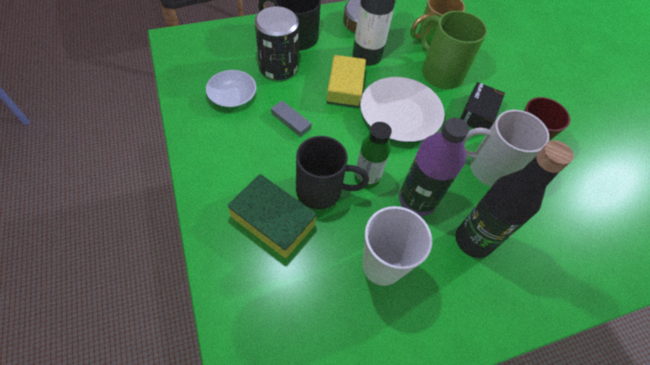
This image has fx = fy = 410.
1. Find the difference in distance from the camera, the mug at (450, 51) versus point (347, 252). Use a full sentence.
The offset in depth of the mug at (450, 51) relative to point (347, 252) is 11.3 cm.
2. depth from camera for the box at (482, 106)
Use a full sentence.
The box at (482, 106) lies at roughly 72.0 cm from the camera.
3. Which of the bottle at (434, 168) or point (442, 36) is the shorter distance from the camera? Use a full sentence.
In the depth comparison of the bottle at (434, 168) and point (442, 36), the closer one is the bottle at (434, 168).
4. i need the depth for the bowl at (231, 88)
Use a full sentence.
The bowl at (231, 88) is at a depth of 74.3 cm.
5. From this vantage point, how far off is point (542, 30)? Use a full sentence.
Point (542, 30) has a depth from the camera of 89.7 cm.
6. which one closer to camera, point (560, 219) or point (184, 303)? Use a full sentence.
For point (560, 219) versus point (184, 303), closer to the camera is point (560, 219).
7. What distance is point (400, 239) from the camera at? Use a full sentence.
From where the picture was taken, point (400, 239) is about 56.9 cm away.
8. how far away is point (163, 235) from the camera in this shot
Use a full sentence.
Measured from the camera, point (163, 235) is 159.2 cm away.
